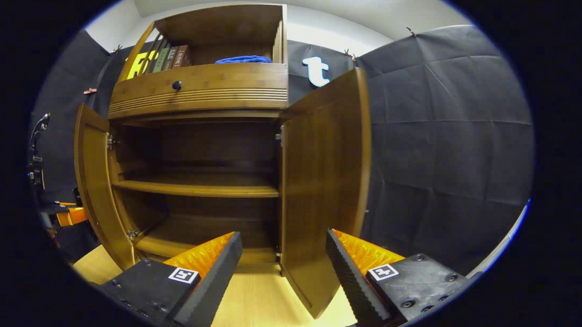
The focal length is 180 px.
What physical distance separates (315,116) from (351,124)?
0.289ft

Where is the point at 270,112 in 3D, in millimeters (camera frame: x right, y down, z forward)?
(-52, -148, 416)

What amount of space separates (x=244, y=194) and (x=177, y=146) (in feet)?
1.691

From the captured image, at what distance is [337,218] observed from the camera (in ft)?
0.628

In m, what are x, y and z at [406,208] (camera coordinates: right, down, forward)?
(0.646, 0.291, 0.766)

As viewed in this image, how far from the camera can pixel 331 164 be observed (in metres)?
0.206

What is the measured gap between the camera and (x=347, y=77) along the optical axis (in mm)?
154

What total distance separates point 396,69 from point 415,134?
1.669 feet

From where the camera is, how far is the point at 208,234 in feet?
2.028

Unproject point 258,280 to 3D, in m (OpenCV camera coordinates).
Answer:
(-0.107, 0.481, 0.473)

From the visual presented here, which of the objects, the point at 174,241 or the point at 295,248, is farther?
the point at 174,241

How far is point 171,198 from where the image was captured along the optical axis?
700 mm

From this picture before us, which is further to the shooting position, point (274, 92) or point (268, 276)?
point (268, 276)

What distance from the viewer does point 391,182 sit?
0.890 m

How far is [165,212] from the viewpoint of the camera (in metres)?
0.681

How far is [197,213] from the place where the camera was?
0.745 m

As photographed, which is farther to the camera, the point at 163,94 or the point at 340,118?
the point at 163,94

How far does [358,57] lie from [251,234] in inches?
65.23

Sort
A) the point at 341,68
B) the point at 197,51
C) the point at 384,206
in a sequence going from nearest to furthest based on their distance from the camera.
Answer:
1. the point at 197,51
2. the point at 384,206
3. the point at 341,68

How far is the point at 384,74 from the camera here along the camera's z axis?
89.7 centimetres

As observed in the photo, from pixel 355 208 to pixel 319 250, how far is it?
0.134 metres

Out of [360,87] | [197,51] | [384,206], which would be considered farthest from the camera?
[384,206]

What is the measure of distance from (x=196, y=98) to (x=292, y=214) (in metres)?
0.390
